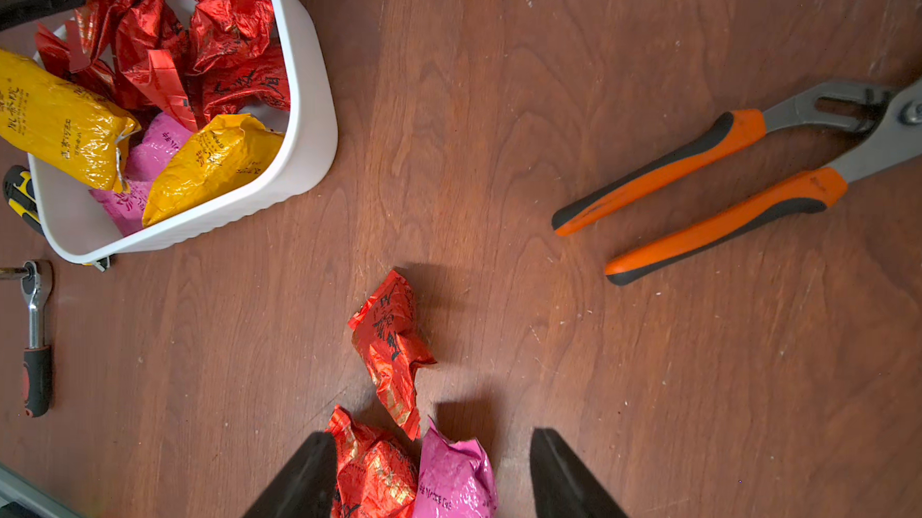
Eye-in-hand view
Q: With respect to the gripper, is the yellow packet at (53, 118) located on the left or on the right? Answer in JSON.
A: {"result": "left"}
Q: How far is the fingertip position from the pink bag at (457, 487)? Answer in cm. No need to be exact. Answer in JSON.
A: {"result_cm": 12}
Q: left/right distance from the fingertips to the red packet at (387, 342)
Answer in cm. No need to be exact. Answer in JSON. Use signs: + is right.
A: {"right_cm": -3}
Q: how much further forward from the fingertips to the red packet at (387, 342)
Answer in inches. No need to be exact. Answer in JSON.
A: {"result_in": 4}
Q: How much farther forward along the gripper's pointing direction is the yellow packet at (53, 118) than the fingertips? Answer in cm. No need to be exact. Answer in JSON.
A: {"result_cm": 19}
